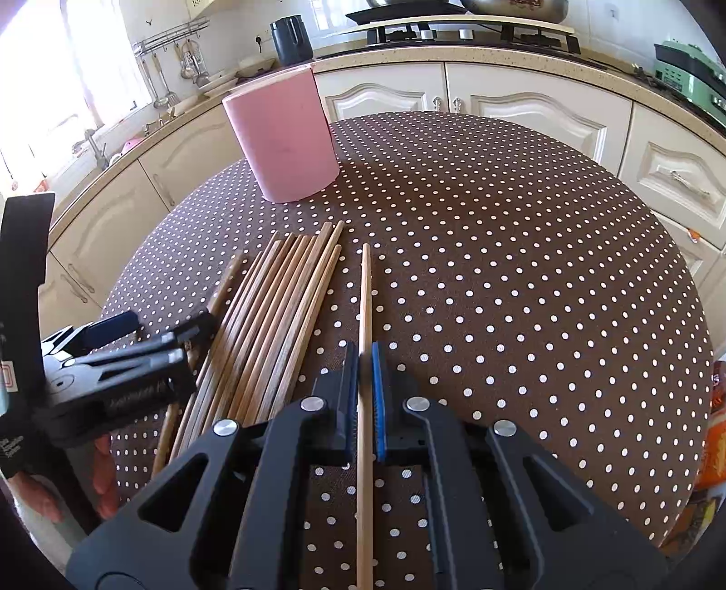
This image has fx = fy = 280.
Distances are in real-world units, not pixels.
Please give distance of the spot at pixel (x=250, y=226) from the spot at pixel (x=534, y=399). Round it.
I'd say 10 in.
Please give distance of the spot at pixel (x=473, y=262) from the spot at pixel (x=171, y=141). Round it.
I'd say 40 in.
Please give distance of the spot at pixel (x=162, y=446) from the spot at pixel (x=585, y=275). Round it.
I'd say 11 in.
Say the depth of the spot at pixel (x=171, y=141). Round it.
Its depth is about 28 in.
